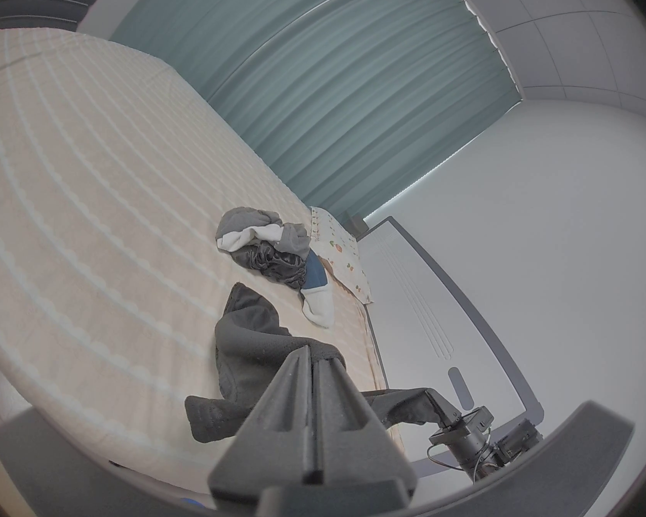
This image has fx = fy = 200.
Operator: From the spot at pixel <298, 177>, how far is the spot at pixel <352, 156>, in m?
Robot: Best guess: 0.493 m.
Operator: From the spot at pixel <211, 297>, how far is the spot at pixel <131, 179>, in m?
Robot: Best guess: 0.309 m.
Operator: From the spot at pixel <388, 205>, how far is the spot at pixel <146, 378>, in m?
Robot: Best guess: 1.850 m.
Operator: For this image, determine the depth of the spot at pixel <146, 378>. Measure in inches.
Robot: Roughly 6.9 in from the viewpoint.
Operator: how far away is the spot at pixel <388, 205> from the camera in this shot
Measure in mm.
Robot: 1714 mm or so.
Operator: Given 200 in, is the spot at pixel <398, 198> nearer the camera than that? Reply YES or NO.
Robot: YES
